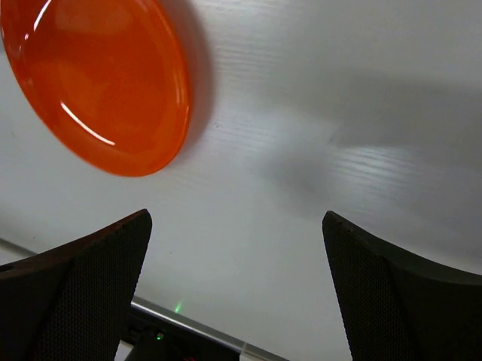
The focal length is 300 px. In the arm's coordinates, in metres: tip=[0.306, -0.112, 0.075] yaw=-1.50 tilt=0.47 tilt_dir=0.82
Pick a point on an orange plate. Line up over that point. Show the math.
Orange plate: at (99, 67)
Where the gripper would land: (269, 163)
Gap right in the image ≈ -0.124 m
Gap up in the image ≈ 0.056 m
Image right, in the arm's axes = (cos(yaw), sin(yaw)) = (cos(-1.50), sin(-1.50)) = (0.071, -0.997)
Image up, in the arm's axes = (-sin(yaw), cos(yaw)) = (0.997, 0.071)
Move = gap right × image right + gap up × image up = -0.124 × (0.071, -0.997) + 0.056 × (0.997, 0.071) = (0.047, 0.128) m
Goal = tip + move = (0.306, -0.112) + (0.047, 0.128) = (0.353, 0.016) m
Length of the move = √(0.047² + 0.128²) = 0.136 m
Lined up to begin with (within 0.02 m)? 0.136 ≥ 0.02, so no
